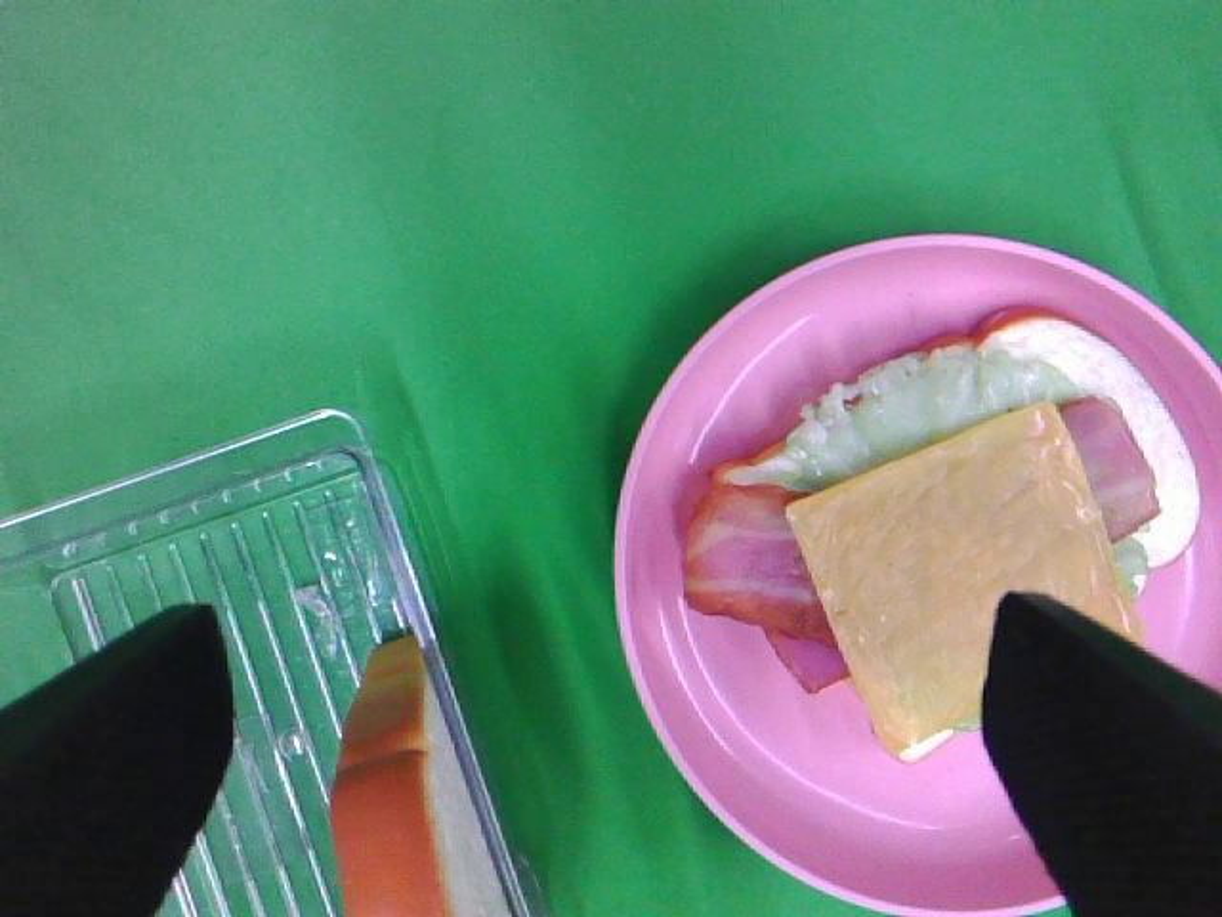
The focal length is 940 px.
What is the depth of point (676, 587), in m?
0.309
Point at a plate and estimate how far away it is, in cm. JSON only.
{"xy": [902, 839], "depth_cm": 30.6}
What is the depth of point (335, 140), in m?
0.322
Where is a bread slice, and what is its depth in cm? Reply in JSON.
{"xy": [413, 854], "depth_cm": 18.9}
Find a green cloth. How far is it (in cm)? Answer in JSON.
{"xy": [455, 224], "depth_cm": 32.2}
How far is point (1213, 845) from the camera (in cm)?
8.1
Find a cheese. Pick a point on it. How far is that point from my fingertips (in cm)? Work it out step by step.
Where the fingertips would meet: at (606, 664), depth: about 12.1 cm
Cheese: at (913, 545), depth: about 29.0 cm
Ahead = object depth - fingertip depth = 29.0 - 12.1 = 16.9 cm
Right of the fingertips: about 9.4 cm
Down from the fingertips: about 0.8 cm
Total distance = sqrt(ahead^2 + right^2 + down^2) = sqrt(16.9^2 + 9.4^2 + 0.8^2) = 19.4 cm
